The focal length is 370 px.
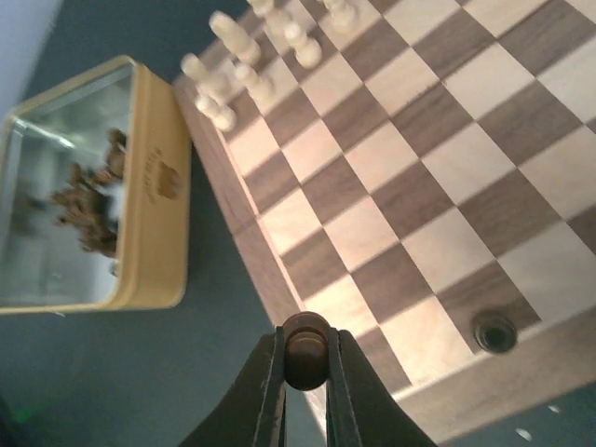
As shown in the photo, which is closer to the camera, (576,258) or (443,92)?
(576,258)

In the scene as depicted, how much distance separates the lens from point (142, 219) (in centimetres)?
24.5

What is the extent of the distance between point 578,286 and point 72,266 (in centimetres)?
37.5

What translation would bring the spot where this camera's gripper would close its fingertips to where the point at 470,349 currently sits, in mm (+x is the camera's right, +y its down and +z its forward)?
(74, 21, 62)

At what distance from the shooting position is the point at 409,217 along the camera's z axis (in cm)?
18.1

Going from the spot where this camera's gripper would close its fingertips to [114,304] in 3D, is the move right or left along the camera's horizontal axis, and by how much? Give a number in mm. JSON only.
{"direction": "left", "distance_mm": 118}

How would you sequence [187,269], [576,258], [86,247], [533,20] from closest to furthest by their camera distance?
[576,258]
[533,20]
[187,269]
[86,247]

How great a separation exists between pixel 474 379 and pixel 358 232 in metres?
0.084

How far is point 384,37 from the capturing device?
206 millimetres

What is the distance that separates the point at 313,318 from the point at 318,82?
165 mm

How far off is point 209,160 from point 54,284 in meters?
0.219

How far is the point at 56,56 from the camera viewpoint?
1.447ft

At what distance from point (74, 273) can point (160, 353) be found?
0.428 ft

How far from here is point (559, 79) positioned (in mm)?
161

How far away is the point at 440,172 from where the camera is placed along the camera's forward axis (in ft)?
0.583

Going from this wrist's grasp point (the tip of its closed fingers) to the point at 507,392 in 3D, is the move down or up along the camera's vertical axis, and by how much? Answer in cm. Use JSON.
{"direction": "down", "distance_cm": 3.6}

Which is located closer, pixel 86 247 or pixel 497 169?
pixel 497 169

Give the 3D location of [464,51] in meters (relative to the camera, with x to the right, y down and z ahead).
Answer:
(0.086, -0.088, 0.183)

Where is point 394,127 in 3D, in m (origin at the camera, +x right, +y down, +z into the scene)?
(0.053, -0.052, 0.193)

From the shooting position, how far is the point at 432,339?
0.543 ft

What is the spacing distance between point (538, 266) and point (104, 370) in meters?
0.312

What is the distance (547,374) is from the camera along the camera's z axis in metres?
0.144

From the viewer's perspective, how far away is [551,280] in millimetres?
149

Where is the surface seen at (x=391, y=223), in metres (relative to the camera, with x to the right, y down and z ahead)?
(0.049, 0.000, 0.184)

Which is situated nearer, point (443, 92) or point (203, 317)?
point (443, 92)

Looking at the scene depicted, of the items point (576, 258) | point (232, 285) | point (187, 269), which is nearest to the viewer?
point (576, 258)

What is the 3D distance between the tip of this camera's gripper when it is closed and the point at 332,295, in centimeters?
9.7
